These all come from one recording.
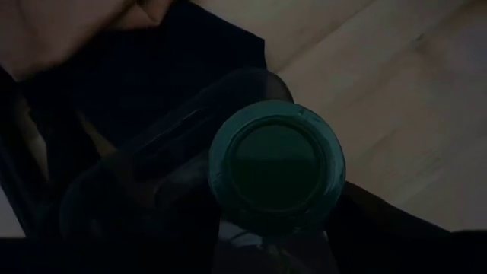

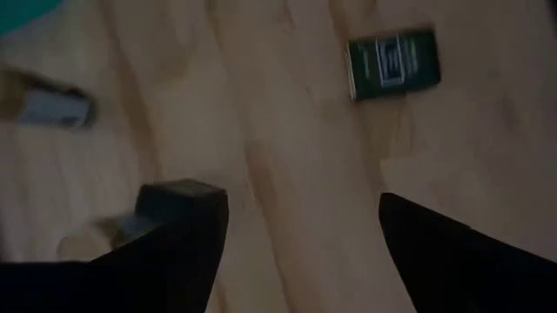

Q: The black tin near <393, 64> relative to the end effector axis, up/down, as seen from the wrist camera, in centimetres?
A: up 5 cm
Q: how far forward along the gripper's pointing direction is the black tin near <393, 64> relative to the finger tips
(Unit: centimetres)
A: 19 cm
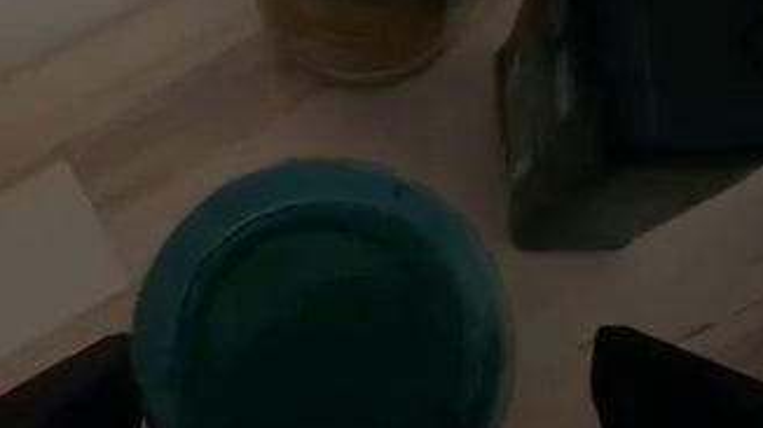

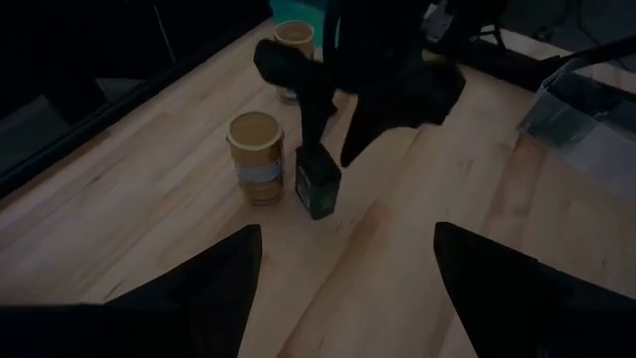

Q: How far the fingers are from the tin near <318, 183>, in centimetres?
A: 24 cm
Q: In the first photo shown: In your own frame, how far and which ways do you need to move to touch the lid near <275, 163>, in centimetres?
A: right 0 cm; up 2 cm; back 2 cm
